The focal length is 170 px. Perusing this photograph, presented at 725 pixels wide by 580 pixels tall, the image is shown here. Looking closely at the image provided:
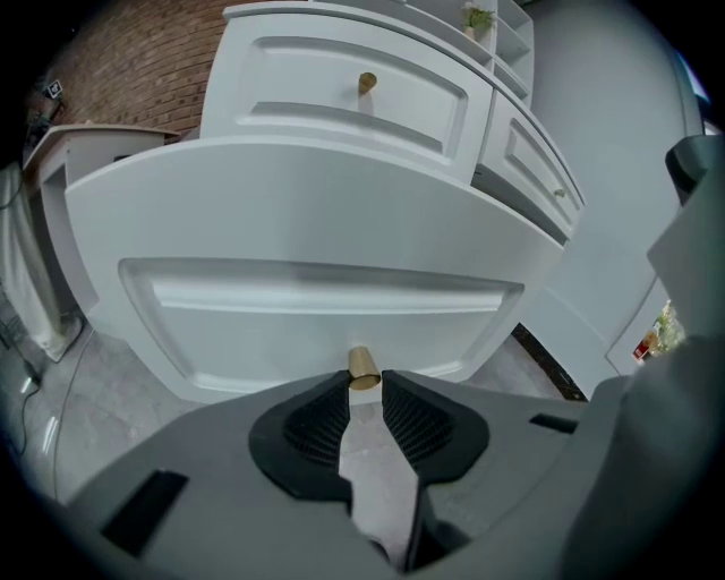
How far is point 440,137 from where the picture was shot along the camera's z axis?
0.178m

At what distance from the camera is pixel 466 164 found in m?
0.205

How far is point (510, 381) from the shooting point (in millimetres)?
633

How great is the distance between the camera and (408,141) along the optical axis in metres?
0.179

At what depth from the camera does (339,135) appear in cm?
16.1

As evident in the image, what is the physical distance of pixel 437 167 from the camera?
20.3cm

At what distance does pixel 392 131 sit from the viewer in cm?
17.0

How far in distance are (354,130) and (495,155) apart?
237 mm

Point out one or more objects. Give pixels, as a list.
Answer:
- knob [363, 369]

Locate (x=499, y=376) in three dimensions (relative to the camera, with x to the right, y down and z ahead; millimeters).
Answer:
(645, 421, 640)

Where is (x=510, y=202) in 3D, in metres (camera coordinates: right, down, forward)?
(0.358, -0.213, 0.316)

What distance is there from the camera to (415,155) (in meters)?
0.189

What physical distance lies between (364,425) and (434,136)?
64.0 cm
